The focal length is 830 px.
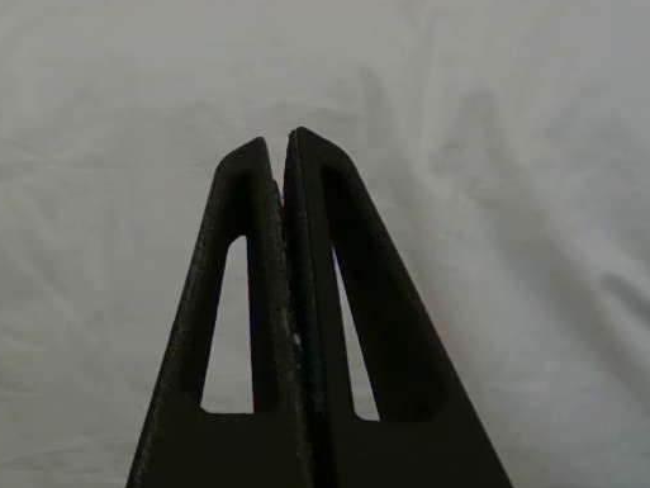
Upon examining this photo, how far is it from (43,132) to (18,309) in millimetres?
102

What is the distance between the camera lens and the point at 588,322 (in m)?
0.467

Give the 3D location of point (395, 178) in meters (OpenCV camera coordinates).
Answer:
(0.037, -0.036, 0.455)

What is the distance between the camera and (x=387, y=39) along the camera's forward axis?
0.475m

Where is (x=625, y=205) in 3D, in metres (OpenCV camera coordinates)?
(0.157, -0.021, 0.465)

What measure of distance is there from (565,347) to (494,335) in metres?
0.038

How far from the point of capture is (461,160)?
0.461 meters

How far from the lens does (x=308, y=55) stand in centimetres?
46.5

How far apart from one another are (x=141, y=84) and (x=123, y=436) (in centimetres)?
20.1

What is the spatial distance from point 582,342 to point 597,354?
10 millimetres

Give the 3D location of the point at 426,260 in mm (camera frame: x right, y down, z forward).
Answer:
(53, 8, 457)

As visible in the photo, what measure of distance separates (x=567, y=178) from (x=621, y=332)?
8.7cm

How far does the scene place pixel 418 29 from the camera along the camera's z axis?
48.1 centimetres

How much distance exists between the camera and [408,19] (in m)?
0.484

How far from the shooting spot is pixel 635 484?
487 millimetres

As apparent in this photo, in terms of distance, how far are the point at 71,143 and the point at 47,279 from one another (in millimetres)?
78

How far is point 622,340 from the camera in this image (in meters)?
0.468

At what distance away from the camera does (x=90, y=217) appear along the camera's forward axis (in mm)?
449

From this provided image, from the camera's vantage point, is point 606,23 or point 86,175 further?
point 606,23
